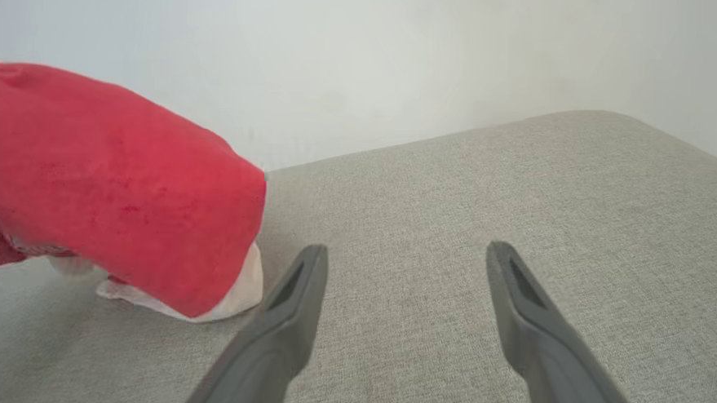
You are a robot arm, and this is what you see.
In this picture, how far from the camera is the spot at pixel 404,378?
I'd say 7.3 in.
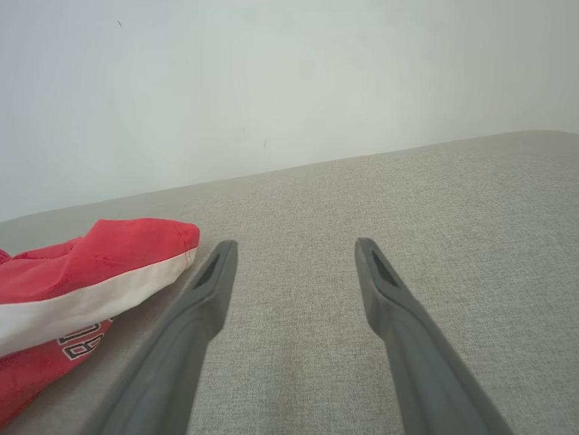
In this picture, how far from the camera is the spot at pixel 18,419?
I'd say 7.1 in.
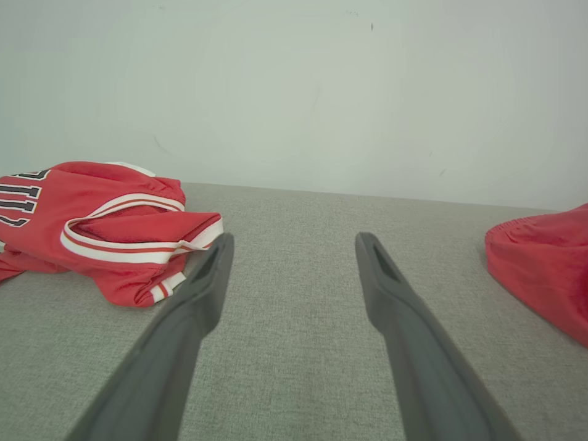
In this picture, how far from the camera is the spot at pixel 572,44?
I'd say 19.8 in.
